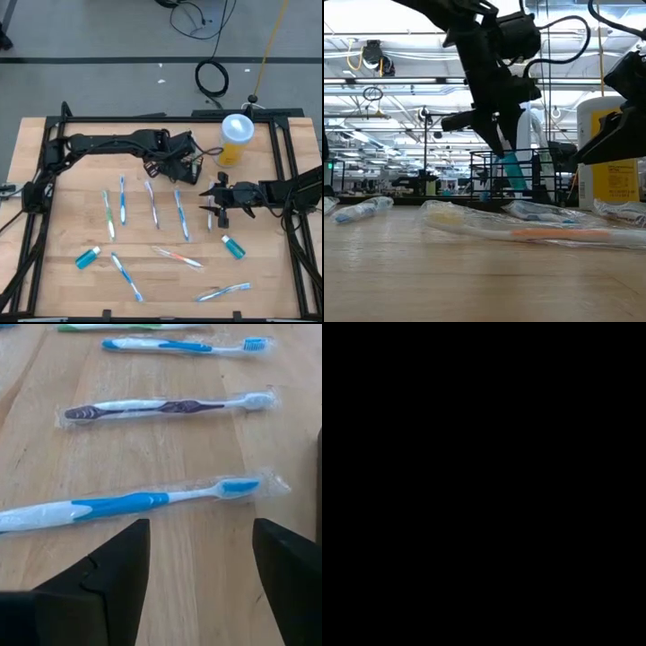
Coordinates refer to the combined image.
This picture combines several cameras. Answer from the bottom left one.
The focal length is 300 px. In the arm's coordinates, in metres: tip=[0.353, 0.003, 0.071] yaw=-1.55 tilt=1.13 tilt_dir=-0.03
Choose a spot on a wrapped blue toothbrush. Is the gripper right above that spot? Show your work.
Wrapped blue toothbrush: pixel (115, 506)
Where the gripper would land: (177, 609)
Error right in the picture ≈ -0.041 m
Error up in the picture ≈ 0.059 m
Picture right, in the arm's axes = (cos(yaw), sin(yaw)) = (cos(-1.55), sin(-1.55)) = (0.021, -1.000)
Picture up, in the arm's axes = (-sin(yaw), cos(yaw)) = (1.000, 0.021)
Move = error right × picture right + error up × picture up = -0.041 × (0.021, -1.000) + 0.059 × (1.000, 0.021) = (0.058, 0.042) m
Goal = tip + move = (0.353, 0.003) + (0.058, 0.042) = (0.411, 0.045) m
Length of the move = √(0.058² + 0.042²) = 0.072 m
Lined up (within 0.02 m)? 0.072 ≥ 0.02, so no
